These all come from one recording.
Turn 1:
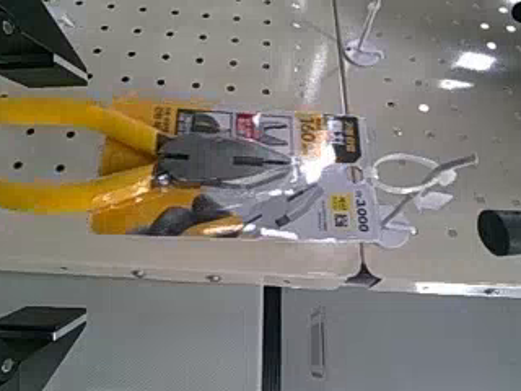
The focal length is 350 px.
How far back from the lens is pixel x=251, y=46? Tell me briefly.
Looks like 31.9 centimeters.

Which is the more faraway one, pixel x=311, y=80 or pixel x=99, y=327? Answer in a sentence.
Pixel x=311, y=80 sits farther back.

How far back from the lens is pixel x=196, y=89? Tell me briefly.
29.0 centimeters or so.

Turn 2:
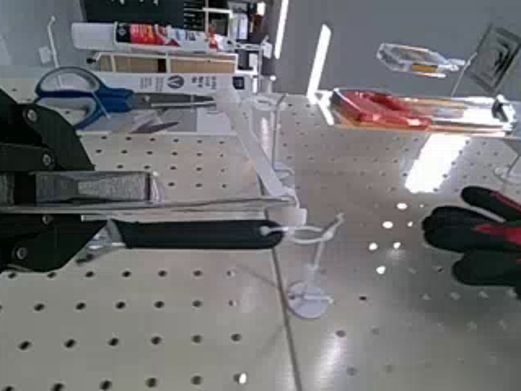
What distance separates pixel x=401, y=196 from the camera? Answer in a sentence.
It's roughly 41.4 centimeters from the lens.

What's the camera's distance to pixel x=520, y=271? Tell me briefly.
Depth: 22.9 centimeters.

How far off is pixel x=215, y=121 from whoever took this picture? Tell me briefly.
Roughly 33.5 centimeters from the viewpoint.

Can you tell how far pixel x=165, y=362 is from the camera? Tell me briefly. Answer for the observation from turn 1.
22.3 centimeters from the camera.

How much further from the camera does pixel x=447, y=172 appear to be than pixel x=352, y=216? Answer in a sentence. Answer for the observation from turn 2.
It's 8.9 centimeters farther away.

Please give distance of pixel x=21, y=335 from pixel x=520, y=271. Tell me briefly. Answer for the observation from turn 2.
Somewhere around 33.7 centimeters.

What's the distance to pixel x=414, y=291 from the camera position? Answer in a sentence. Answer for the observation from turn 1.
Pixel x=414, y=291 sits about 25.3 centimeters away.

